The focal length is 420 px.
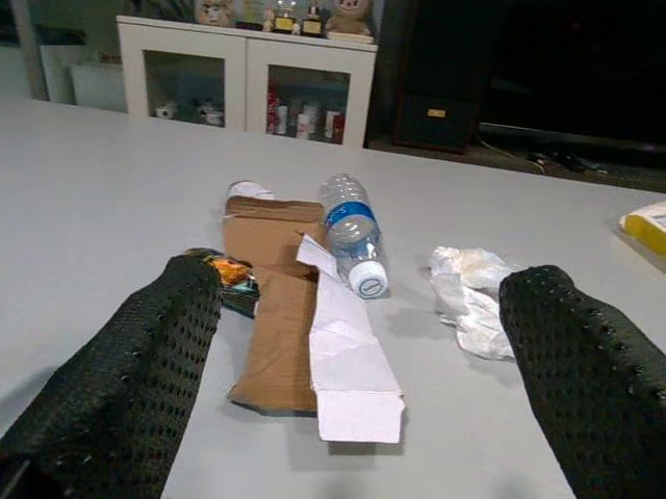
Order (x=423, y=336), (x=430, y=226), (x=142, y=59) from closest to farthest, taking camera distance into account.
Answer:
(x=423, y=336), (x=430, y=226), (x=142, y=59)

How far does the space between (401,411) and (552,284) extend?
6.52 inches

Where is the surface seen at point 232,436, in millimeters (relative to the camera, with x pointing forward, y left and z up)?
(223, 53, -101)

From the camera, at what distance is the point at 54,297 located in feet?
0.996

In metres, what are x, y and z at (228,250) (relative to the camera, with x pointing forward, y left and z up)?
(0.350, 0.087, -0.004)

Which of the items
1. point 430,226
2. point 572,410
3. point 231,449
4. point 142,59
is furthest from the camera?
point 142,59

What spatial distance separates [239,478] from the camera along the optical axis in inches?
7.97

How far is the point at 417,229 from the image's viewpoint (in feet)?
1.585

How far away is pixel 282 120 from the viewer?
4.047ft

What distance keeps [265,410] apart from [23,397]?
131 millimetres

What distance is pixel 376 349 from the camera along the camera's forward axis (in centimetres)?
28.4

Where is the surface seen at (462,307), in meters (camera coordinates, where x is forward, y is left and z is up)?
(0.309, -0.096, -0.045)

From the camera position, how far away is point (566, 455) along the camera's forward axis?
76 millimetres

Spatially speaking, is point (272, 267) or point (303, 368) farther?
point (272, 267)

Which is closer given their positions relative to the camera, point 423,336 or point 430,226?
point 423,336

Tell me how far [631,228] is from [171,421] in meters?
0.621

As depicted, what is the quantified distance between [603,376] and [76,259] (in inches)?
15.20

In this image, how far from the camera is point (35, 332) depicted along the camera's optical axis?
27.1 centimetres

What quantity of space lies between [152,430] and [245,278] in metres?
0.236

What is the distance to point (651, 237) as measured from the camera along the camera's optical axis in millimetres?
499

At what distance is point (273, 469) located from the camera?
0.209 m

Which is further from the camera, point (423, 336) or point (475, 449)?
point (423, 336)

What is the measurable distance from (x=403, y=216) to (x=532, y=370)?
0.432m
